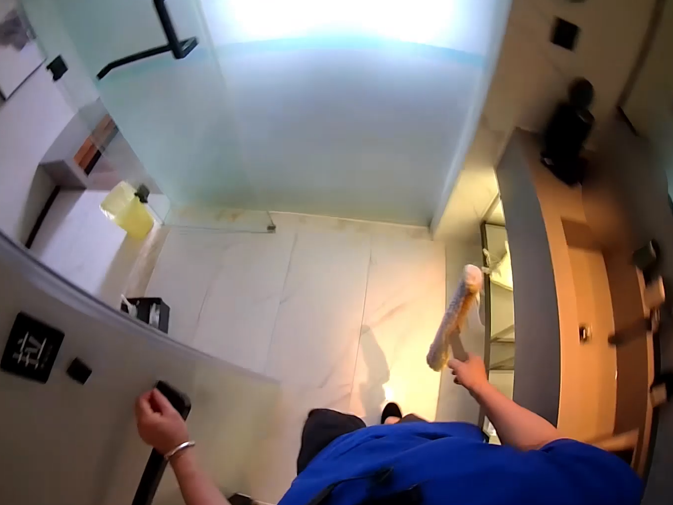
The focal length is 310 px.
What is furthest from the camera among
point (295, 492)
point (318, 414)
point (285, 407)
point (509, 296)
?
point (285, 407)

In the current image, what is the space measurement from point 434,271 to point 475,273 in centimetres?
94.5

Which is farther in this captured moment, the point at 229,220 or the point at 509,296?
the point at 229,220

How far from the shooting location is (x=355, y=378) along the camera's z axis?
1.252 meters

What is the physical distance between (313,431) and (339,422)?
0.224 ft

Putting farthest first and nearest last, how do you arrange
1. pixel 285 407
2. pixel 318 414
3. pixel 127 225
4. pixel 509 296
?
pixel 127 225, pixel 285 407, pixel 509 296, pixel 318 414

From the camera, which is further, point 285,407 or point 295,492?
point 285,407

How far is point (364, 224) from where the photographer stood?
5.240ft

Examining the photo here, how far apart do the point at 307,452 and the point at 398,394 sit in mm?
759

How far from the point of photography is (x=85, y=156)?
5.866 feet

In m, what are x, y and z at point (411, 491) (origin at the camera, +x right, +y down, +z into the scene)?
(0.063, 0.190, 0.182)

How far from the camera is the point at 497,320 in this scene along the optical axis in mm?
1037

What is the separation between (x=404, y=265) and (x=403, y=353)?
1.445 ft

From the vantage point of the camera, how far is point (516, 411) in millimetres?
385

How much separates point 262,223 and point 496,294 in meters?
1.206

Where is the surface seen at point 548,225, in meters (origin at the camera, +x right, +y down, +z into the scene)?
(0.537, -0.063, 0.634)

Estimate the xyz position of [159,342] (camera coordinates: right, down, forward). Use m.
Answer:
(-0.286, 0.149, 0.420)

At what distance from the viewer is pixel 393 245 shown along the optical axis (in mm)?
1520

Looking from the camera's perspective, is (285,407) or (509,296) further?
(285,407)

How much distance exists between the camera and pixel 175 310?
1.365 m

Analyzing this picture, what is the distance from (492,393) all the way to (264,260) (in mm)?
1288

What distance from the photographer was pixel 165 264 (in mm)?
1494

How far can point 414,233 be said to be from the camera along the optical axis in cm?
154.1
